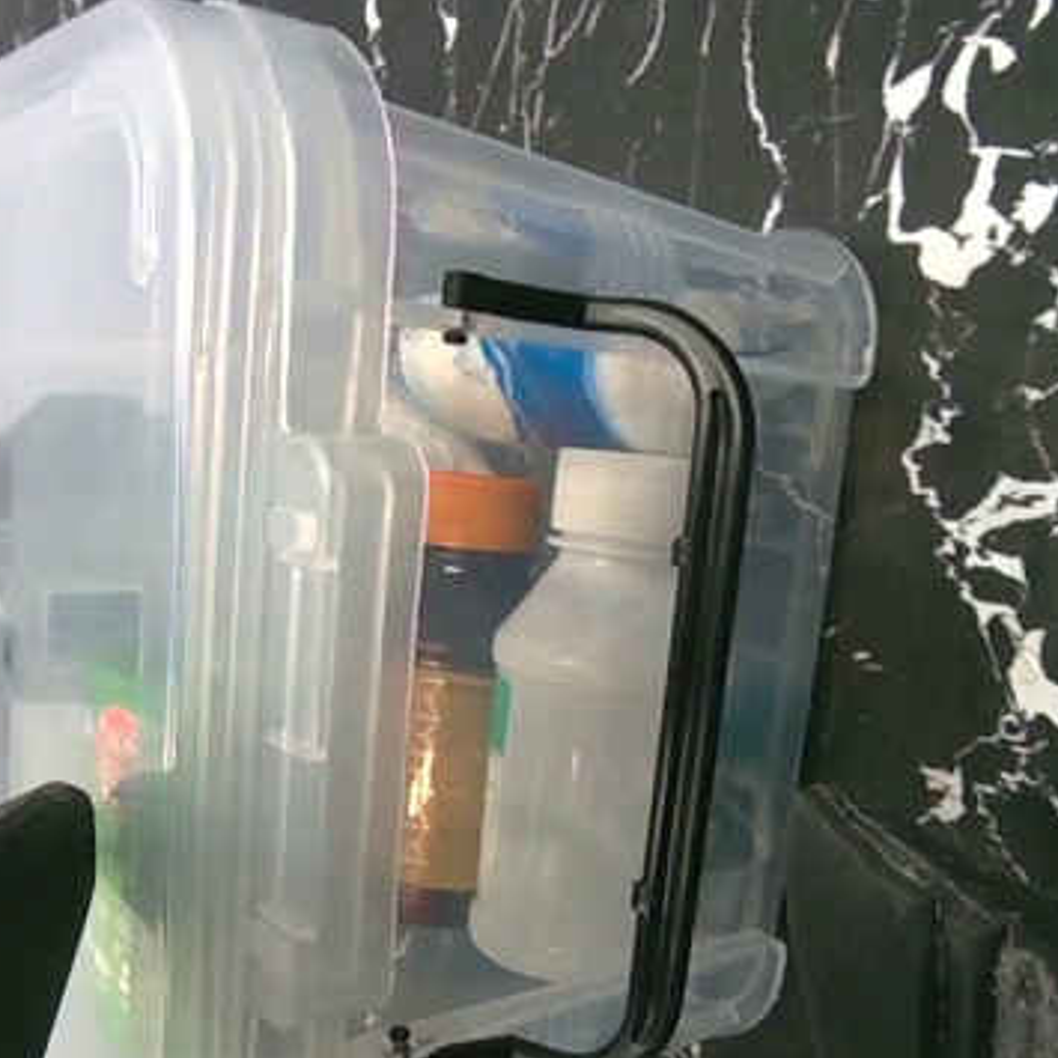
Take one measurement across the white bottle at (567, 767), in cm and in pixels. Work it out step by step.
Actual span: about 8.6 cm
Edge pixels: (543, 979), (604, 455)
Span in the image = sqrt((604 - 543)^2 + (979 - 455)^2) = 528 px
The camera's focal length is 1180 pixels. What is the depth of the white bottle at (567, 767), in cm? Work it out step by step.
Distance from the camera = focal length * actual span / span in the image = 1180 * 8.6 / 528 = 19.2 cm
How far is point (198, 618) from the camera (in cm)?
13.4
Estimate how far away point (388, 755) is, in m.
0.14
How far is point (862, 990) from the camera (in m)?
0.12
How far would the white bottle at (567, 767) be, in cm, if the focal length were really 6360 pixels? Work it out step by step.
Distance from the camera = focal length * actual span / span in the image = 6360 * 8.6 / 528 = 103.6 cm
